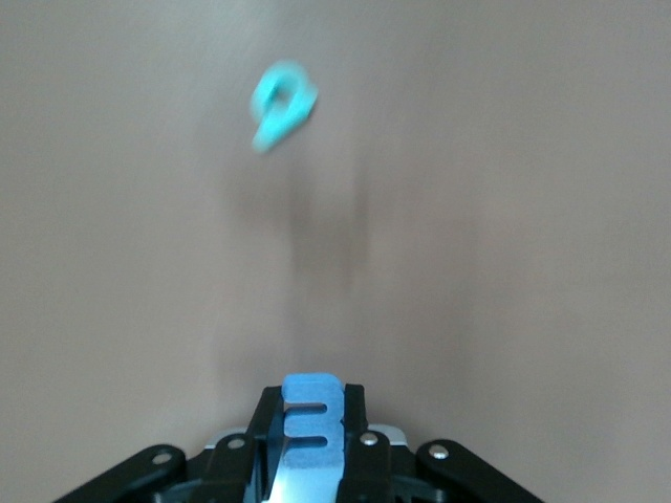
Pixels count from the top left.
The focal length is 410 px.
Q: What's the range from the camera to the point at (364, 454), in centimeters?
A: roughly 11.1 centimeters
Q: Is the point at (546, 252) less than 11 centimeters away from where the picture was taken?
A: no
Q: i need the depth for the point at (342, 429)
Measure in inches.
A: roughly 6.2 inches
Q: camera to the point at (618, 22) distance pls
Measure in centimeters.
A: roughly 20.6 centimeters
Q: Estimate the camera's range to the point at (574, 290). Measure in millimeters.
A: roughly 237 millimeters
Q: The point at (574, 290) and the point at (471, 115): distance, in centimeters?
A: roughly 11.9 centimeters
